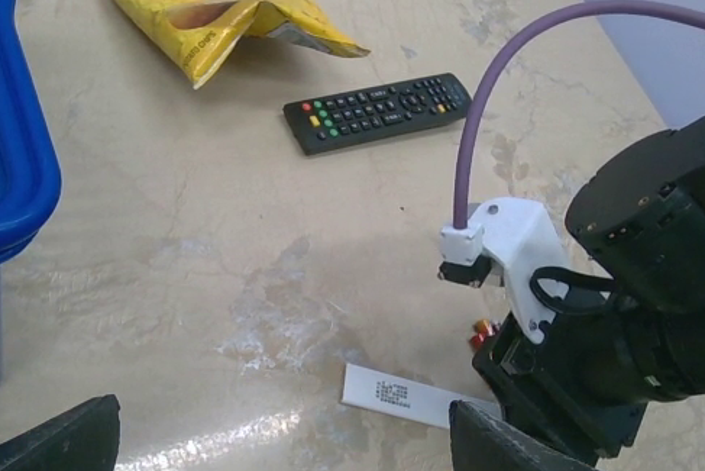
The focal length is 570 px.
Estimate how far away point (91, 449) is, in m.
0.13
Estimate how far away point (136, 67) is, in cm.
43.8
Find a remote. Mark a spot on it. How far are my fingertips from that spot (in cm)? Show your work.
Where the fingertips would meet: at (282, 411), depth ≈ 14.8 cm
Remote: at (340, 121), depth ≈ 46.7 cm
Forward = object depth - fingertip depth = 46.7 - 14.8 = 31.9 cm
Right of the fingertips ≈ 3.1 cm
Down from the fingertips ≈ -18.7 cm
Distance = sqrt(forward^2 + right^2 + down^2) = sqrt(31.9^2 + 3.1^2 + (-18.7)^2) = 37.1 cm
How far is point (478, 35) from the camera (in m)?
0.62
